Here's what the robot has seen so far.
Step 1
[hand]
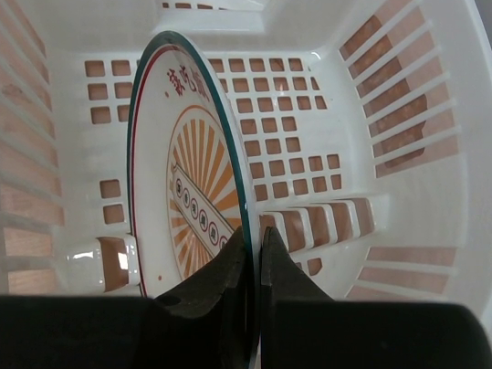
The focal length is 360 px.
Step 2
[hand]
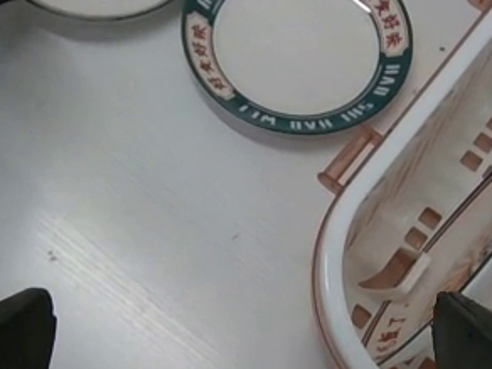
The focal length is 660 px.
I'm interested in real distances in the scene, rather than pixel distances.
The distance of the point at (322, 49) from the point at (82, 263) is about 27.4cm.
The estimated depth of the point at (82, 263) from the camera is 50.9cm.
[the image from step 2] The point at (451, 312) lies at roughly 13.5cm from the camera.
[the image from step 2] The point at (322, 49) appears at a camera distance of 58.5cm.
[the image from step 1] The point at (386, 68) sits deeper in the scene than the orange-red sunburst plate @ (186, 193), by 11.6cm.
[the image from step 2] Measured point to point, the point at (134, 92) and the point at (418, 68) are 25.1cm apart.
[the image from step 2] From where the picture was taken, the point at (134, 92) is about 56.6cm away.
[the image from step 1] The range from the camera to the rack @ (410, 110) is 30.9cm.
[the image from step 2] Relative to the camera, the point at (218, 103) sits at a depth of 54.4cm.
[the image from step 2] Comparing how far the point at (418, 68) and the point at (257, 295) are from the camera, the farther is the point at (418, 68).
